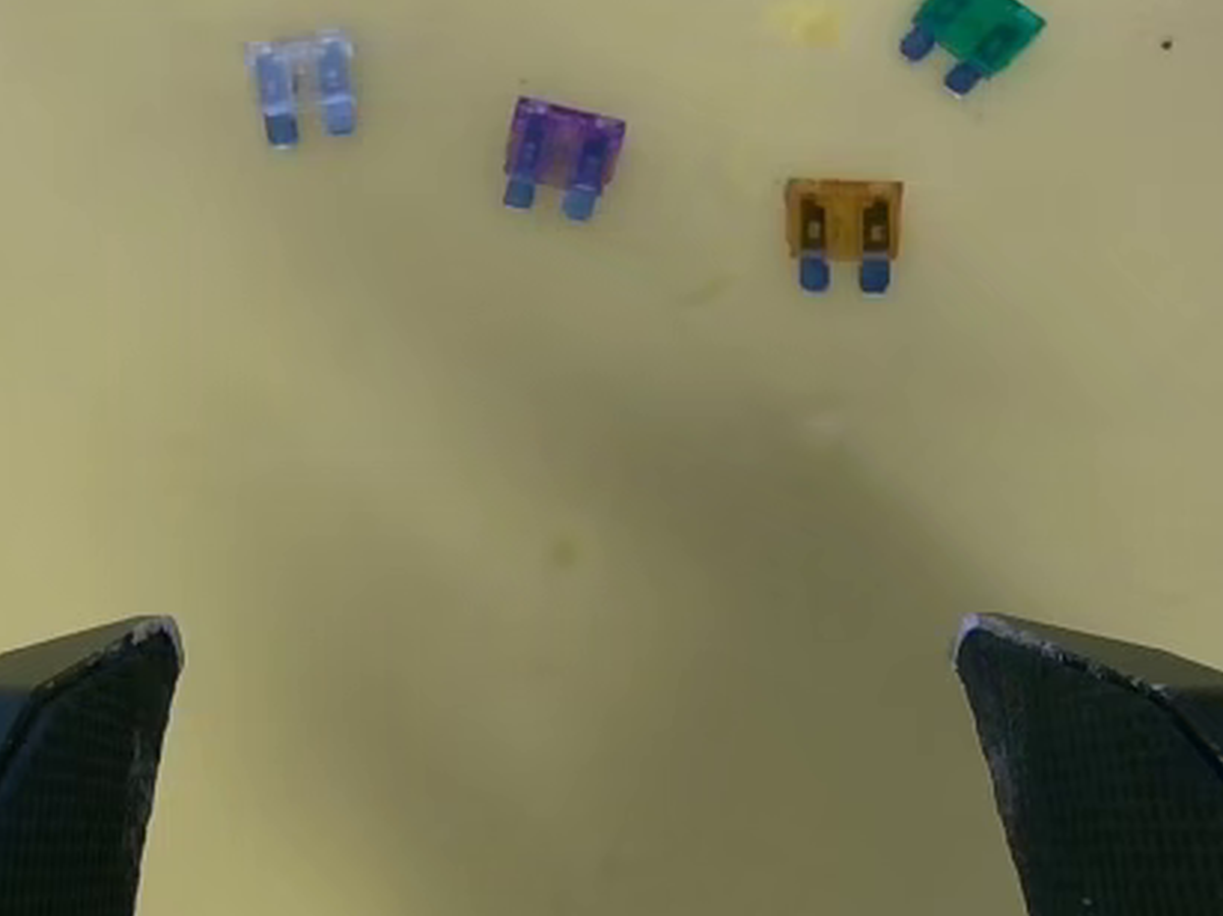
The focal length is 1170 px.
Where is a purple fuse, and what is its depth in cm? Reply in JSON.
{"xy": [560, 147], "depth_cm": 19.7}
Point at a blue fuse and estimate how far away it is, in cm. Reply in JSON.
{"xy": [302, 75], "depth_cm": 20.4}
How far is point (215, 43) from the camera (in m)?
0.209
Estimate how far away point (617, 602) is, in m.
0.181
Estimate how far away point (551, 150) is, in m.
0.197
